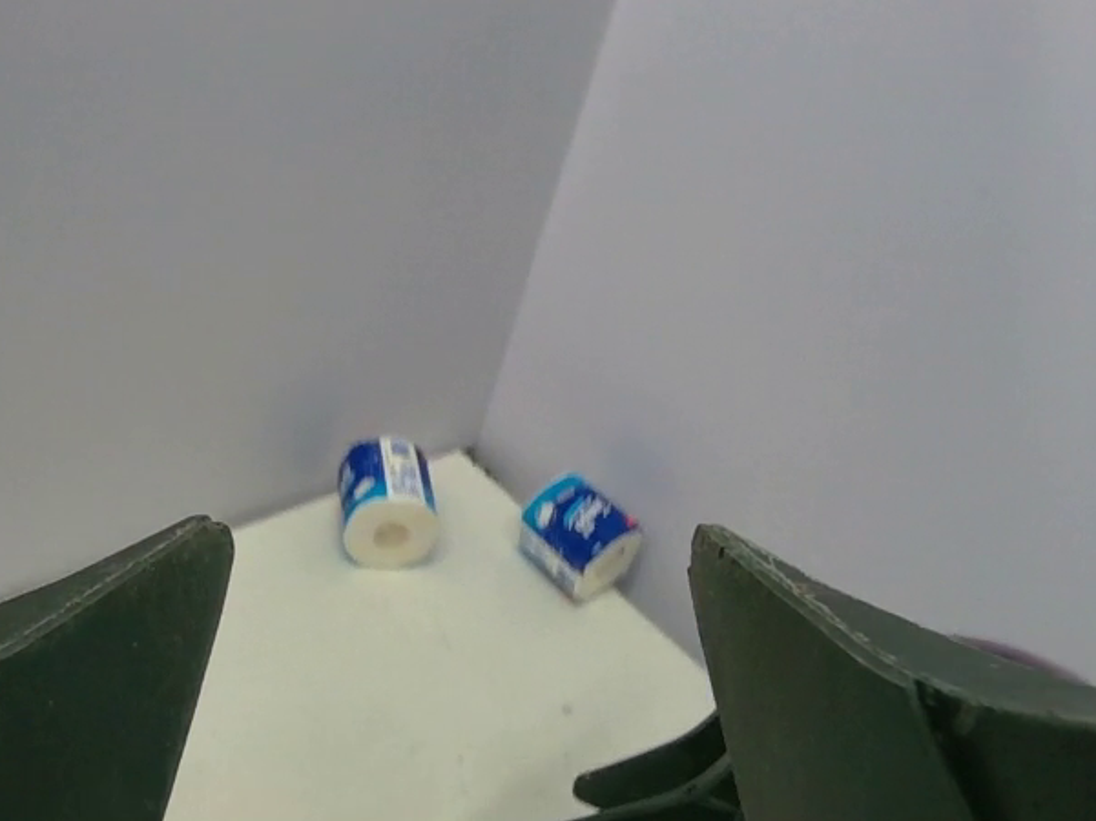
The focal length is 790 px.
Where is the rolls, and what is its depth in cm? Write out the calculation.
Location: (387, 498)
Endpoints: (383, 436), (393, 567)
Apparent span = sqrt((393 - 383)^2 + (567 - 436)^2) = 131 px
Actual span: about 15.1 cm
Depth = focal length * actual span / apparent span = 790 * 15.1 / 131 = 91.1 cm
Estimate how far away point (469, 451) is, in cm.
116.1
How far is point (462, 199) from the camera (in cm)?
84.4
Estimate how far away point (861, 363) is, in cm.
73.3
